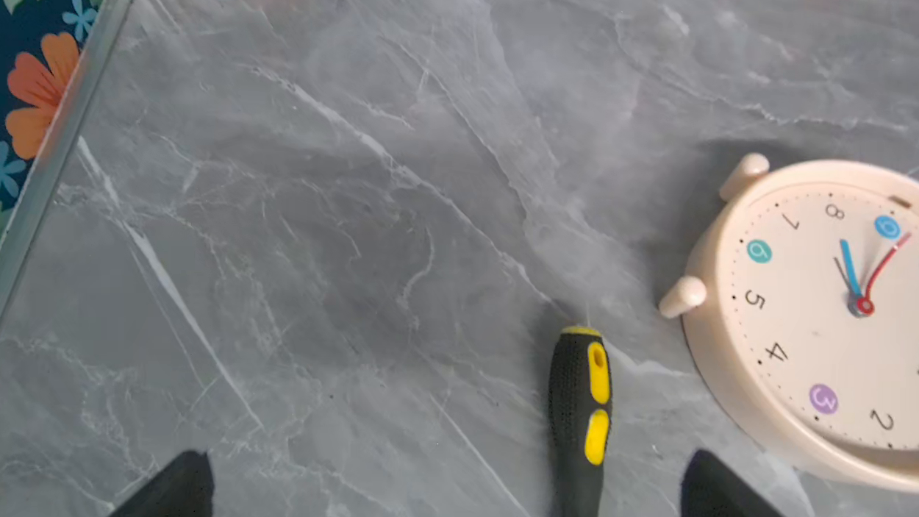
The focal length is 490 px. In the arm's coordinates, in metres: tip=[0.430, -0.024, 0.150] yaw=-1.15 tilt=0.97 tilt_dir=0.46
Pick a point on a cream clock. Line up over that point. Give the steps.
Cream clock: at (871, 324)
Where the gripper would land: (465, 487)
Offset right in the image ≈ 0.171 m
Offset up in the image ≈ 0.053 m
Image right, in the arm's axes = (cos(yaw), sin(yaw)) = (cos(-1.15), sin(-1.15)) = (0.408, -0.913)
Image up, in the arm's axes = (-sin(yaw), cos(yaw)) = (0.913, 0.408)
Move = offset right × image right + offset up × image up = 0.171 × (0.408, -0.913) + 0.053 × (0.913, 0.408) = (0.118, -0.134) m
New position = tip + move = (0.430, -0.024) + (0.118, -0.134) = (0.548, -0.158) m
Length of the move = √(0.118² + (-0.134)²) = 0.179 m
Lined up already (within 0.02 m)? 0.179 ≥ 0.02, so no
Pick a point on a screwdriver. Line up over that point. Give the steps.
Screwdriver: at (577, 440)
Where the gripper would land: (465, 487)
Offset right in the image ≈ 0.047 m
Offset up in the image ≈ 0.015 m
Image right, in the arm's axes = (cos(yaw), sin(yaw)) = (cos(-1.15), sin(-1.15)) = (0.408, -0.913)
Image up, in the arm's axes = (-sin(yaw), cos(yaw)) = (0.913, 0.408)
Move = offset right × image right + offset up × image up = 0.047 × (0.408, -0.913) + 0.015 × (0.913, 0.408) = (0.033, -0.037) m
New position = tip + move = (0.430, -0.024) + (0.033, -0.037) = (0.463, -0.061) m
Length of the move = √(0.033² + (-0.037)²) = 0.050 m
Lined up already (within 0.02 m)? 0.050 ≥ 0.02, so no
